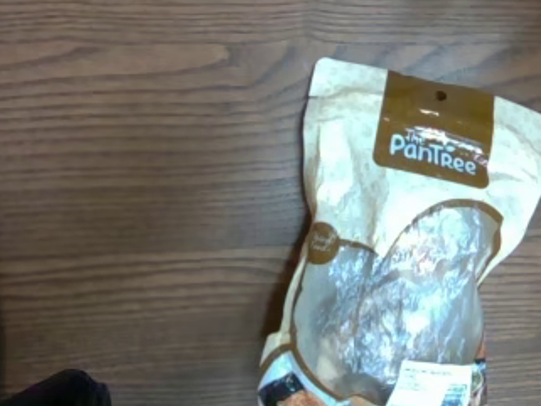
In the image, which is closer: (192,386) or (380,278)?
(380,278)

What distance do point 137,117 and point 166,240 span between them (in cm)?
7.4

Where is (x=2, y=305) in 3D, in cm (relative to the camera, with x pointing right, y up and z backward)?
(-15.1, -5.9, -34.2)

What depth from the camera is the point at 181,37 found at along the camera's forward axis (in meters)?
0.338

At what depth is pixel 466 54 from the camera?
0.334 m

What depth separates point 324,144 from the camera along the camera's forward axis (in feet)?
1.039

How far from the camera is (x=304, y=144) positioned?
32.7 centimetres

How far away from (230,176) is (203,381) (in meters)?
0.125

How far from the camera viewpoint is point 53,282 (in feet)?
1.121

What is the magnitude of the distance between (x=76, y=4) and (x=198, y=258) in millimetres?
163

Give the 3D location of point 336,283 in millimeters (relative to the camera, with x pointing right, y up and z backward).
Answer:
(37, -45, -303)

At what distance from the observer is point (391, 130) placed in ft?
1.007

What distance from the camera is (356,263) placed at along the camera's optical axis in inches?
11.90

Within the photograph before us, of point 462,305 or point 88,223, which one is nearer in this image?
point 462,305

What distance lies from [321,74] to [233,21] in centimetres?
6.1

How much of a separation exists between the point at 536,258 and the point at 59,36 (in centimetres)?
32.1

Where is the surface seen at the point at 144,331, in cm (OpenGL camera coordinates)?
(-7.3, -7.6, -34.1)

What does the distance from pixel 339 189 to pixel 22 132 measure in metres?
0.184

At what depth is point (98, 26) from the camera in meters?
0.339

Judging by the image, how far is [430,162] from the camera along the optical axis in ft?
0.985
